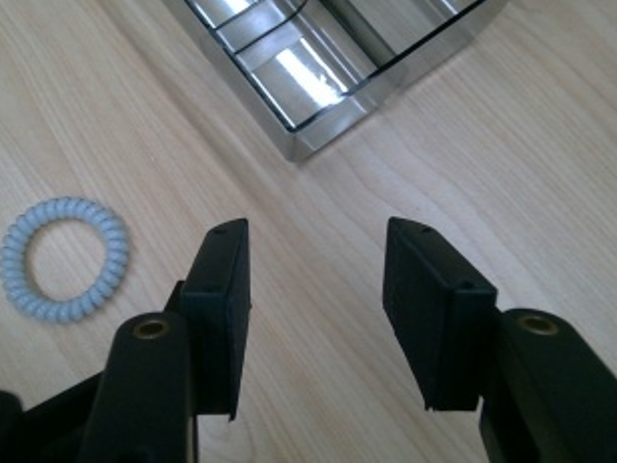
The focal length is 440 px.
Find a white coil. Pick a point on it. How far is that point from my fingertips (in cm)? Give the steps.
Where the fingertips would meet: at (316, 247), depth ≈ 11.2 cm
White coil: at (47, 309), depth ≈ 17.8 cm
Ahead = object depth - fingertip depth = 17.8 - 11.2 = 6.6 cm
Right of the fingertips ≈ -10.5 cm
Down from the fingertips ≈ 2.9 cm
Straight-line distance = √(ahead² + right² + down²) = √(6.6² + (-10.5)² + 2.9²) = 12.7 cm
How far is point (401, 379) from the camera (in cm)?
18.0
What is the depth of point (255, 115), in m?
0.190
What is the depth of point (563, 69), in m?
0.210
